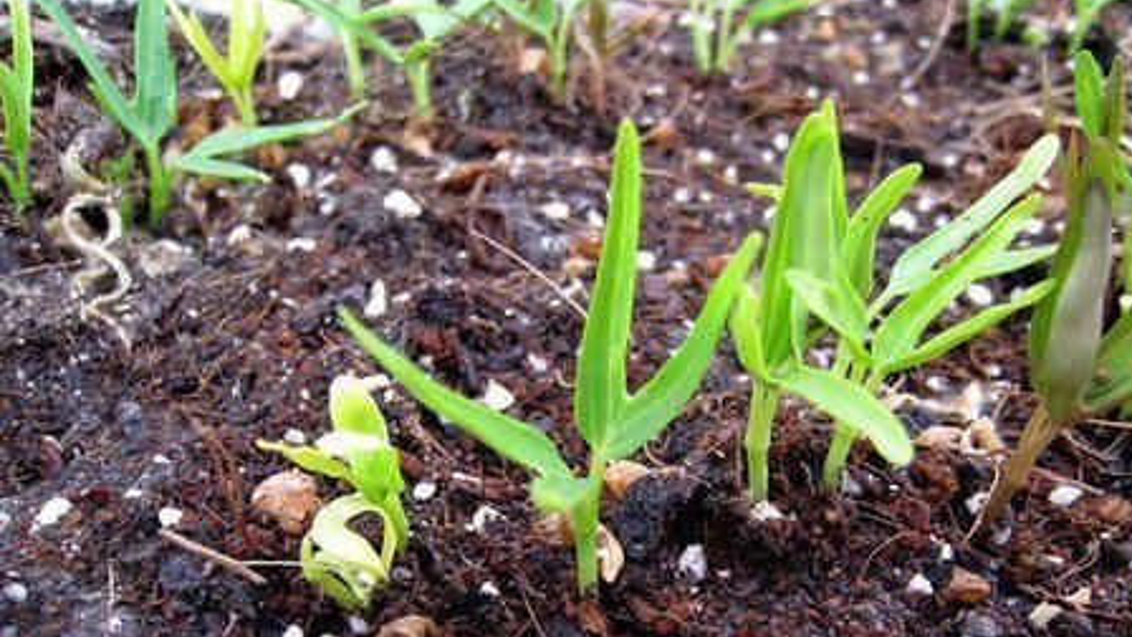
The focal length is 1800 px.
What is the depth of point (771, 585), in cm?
17.7
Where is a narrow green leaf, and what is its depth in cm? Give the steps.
Pixel: (610, 302)
Edges: (592, 446), (632, 125)
Size in the image = √((632 − 592)² + (446 − 125)²) = 323 px
True size ≈ 2.8 cm
Distance from the camera = focal length × true size ÷ size in the image = 1800 × 2.8 ÷ 323 = 15.6 cm
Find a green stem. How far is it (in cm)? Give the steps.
Pixel: (1017, 471)
Edges: (971, 542), (1047, 413)
Size in the image = √((1047 − 971)² + (542 − 413)²) = 150 px
True size ≈ 1.4 cm
Distance from the camera = focal length × true size ÷ size in the image = 1800 × 1.4 ÷ 150 = 16.8 cm
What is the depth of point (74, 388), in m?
0.197
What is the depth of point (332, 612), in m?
0.172
